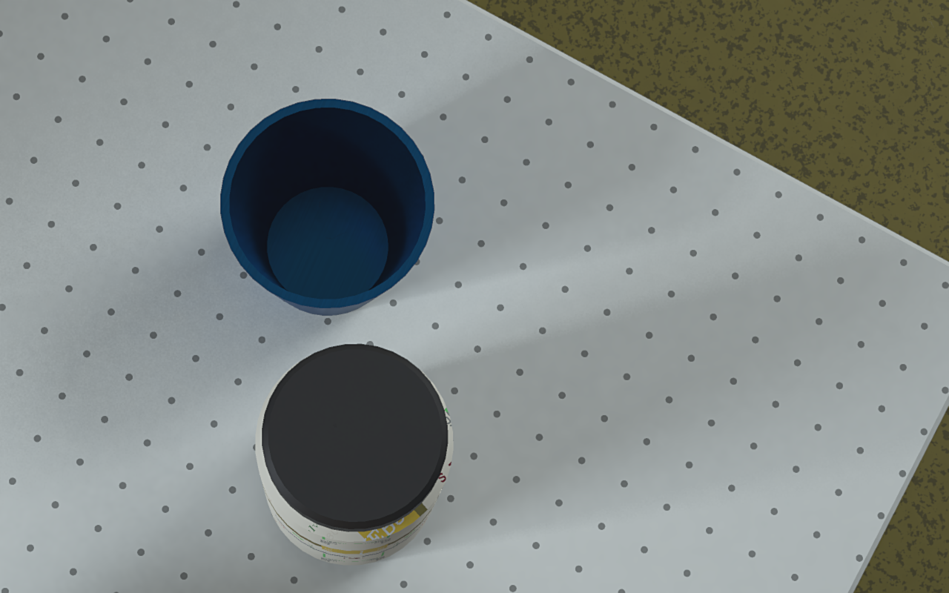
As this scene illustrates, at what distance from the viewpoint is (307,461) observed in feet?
2.406

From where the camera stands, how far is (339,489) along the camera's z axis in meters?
0.733

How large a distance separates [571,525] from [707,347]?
0.264ft

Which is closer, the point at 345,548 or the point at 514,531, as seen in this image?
the point at 345,548

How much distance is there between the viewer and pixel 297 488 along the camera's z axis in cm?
73.2

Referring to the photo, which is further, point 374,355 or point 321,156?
point 321,156

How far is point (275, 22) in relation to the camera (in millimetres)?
898

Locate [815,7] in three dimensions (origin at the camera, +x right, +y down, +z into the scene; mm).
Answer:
(212, -179, 1545)

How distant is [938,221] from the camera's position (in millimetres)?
1526

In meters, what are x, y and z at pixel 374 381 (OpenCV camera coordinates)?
(-0.030, 0.025, 0.739)

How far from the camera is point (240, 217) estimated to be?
826mm

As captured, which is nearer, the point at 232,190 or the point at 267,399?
the point at 267,399

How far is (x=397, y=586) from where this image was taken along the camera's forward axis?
0.866 metres

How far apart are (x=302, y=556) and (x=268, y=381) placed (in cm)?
6.3

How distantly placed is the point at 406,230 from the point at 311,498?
0.141 meters

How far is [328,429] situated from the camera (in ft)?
2.413

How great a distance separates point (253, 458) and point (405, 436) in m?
0.147
